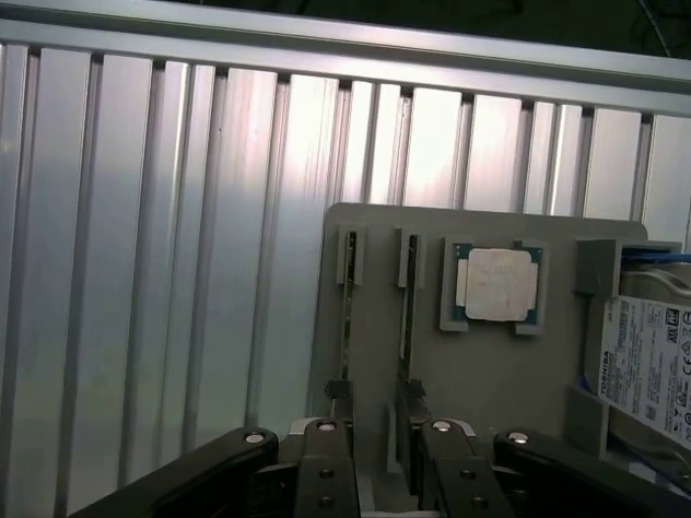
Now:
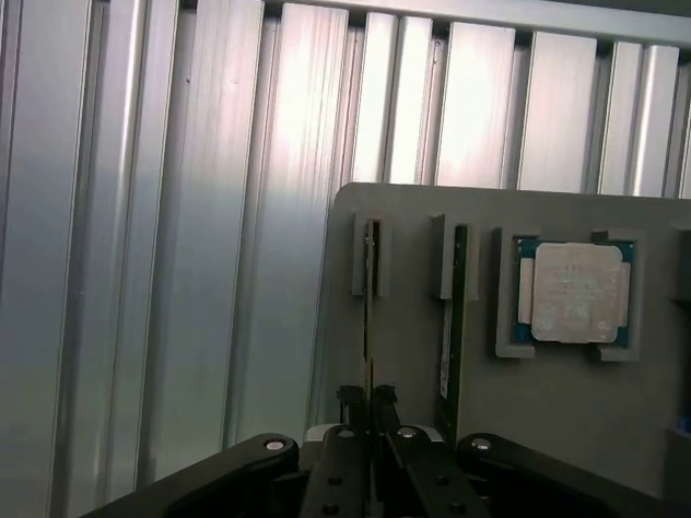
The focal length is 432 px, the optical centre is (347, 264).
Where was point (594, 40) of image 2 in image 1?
[519, 101]
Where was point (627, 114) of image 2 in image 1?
[543, 153]
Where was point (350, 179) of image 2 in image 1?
[340, 199]
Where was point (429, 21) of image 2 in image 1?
[398, 87]
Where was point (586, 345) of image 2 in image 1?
[506, 323]
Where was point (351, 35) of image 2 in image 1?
[341, 96]
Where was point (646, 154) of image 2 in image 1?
[557, 183]
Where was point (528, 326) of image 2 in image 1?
[463, 308]
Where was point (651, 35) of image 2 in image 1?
[561, 96]
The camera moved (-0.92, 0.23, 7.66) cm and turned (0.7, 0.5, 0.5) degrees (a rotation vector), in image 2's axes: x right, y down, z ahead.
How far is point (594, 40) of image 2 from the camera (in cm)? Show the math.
Same point in image 1: (519, 101)
Lens distortion: small
Corrected for the turn = (519, 101) rotated by (-0.7, -0.5, -0.5) degrees = (512, 106)
Parallax in x = 512 - 594 = -82 px
Pixels from centre = 512 - 347 = 165 px
Depth = (focal length * move right - pixels from centre * move ahead) / parallax = (432 * (-0.92) - 165 * 7.66) / (-82) = (-397.44 - 1263.9) / (-82) = -1661.34 / (-82) = 20.3 cm
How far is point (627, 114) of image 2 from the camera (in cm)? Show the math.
Same point in image 1: (543, 153)
Lens distortion: small
Corrected for the turn = (543, 153) rotated by (-0.7, -0.5, -0.5) degrees = (537, 157)
Parallax in x = 537 - 627 = -90 px
Pixels from centre = 537 - 347 = 190 px
Depth = (focal length * move right - pixels from centre * move ahead) / parallax = (432 * (-0.92) - 190 * 7.66) / (-90) = (-397.44 - 1455.4) / (-90) = -1852.84 / (-90) = 20.6 cm
